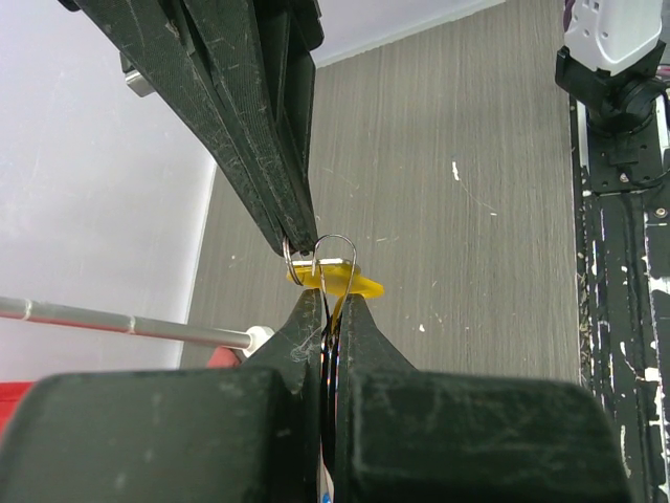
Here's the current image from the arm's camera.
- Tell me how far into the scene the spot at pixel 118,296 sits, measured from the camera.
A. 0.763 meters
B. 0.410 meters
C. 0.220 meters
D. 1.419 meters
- A. 0.763 meters
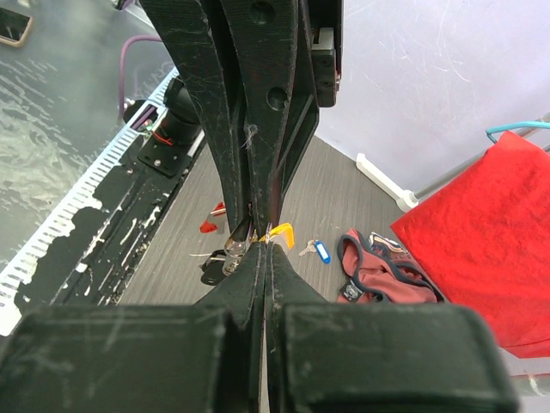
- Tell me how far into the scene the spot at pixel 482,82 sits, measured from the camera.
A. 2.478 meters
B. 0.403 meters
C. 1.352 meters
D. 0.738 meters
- D. 0.738 meters
